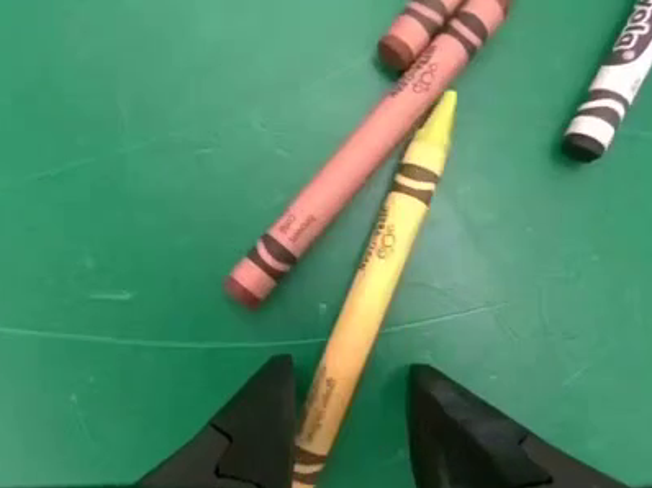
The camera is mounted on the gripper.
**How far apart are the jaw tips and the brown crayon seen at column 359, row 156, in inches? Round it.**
2

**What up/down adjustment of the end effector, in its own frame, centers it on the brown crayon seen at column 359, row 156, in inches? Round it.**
2 up

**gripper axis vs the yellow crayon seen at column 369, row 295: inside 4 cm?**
yes

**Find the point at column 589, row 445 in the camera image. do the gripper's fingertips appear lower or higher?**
higher

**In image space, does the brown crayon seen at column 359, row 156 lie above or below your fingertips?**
above

